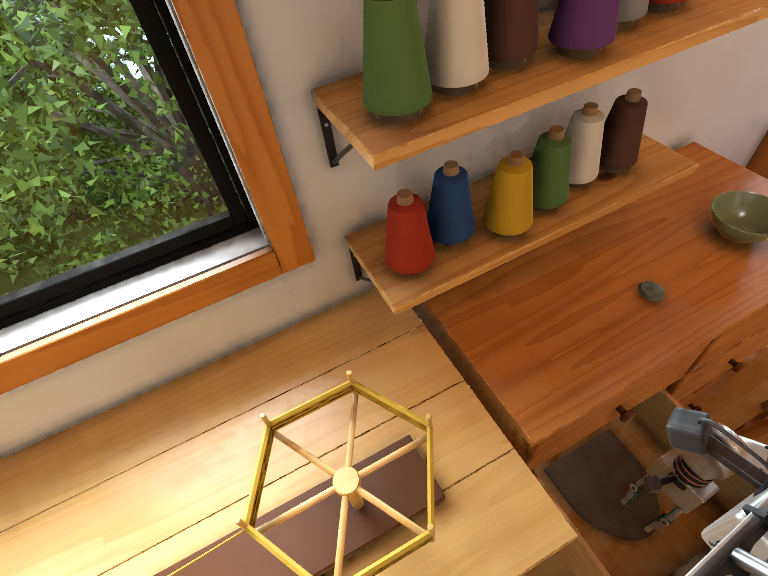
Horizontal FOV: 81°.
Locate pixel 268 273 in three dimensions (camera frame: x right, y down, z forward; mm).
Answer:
(-220, -28, 856)

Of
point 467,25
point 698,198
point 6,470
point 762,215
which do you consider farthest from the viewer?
point 698,198

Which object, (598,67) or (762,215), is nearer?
(598,67)

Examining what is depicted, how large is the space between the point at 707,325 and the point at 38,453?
1.32 meters

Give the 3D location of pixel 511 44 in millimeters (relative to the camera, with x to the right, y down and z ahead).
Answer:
(174, -332, 611)

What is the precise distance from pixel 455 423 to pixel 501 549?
0.687 feet

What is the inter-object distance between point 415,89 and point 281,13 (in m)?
0.22

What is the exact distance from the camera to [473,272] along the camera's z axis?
808mm

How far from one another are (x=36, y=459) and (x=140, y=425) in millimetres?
197

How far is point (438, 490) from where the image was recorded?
0.73m

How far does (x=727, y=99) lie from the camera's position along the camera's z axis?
1.23 m

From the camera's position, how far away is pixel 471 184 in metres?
0.96

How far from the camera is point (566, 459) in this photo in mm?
1119

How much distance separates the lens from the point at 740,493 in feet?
3.12

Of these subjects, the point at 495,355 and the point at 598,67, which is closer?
the point at 598,67

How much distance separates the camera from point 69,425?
902 mm

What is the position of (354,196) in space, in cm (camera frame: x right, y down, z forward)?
(-5.6, -17.4, 85.2)

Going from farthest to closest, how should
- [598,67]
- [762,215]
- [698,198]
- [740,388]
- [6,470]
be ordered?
[740,388] → [698,198] → [762,215] → [6,470] → [598,67]

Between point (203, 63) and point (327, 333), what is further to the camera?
point (327, 333)

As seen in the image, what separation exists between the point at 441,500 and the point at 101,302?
668mm

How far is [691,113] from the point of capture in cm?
119.2

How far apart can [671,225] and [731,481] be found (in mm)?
574

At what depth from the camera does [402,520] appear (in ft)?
1.99
